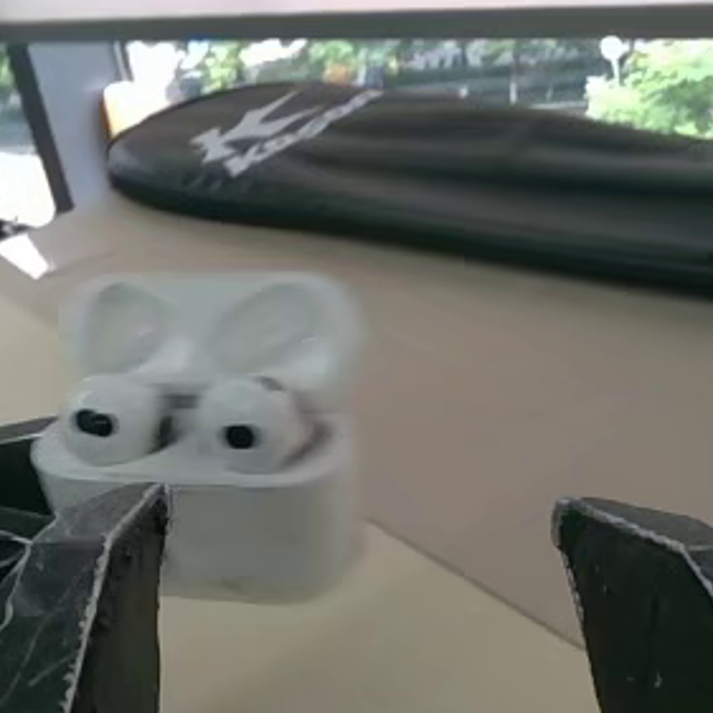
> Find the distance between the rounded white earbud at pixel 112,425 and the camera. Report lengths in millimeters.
160 millimeters
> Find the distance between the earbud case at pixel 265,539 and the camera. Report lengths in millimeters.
154 millimeters
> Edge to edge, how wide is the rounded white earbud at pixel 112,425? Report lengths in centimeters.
1.8 centimeters
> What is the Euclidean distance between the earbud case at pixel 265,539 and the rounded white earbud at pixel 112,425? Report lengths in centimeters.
3.1 centimeters
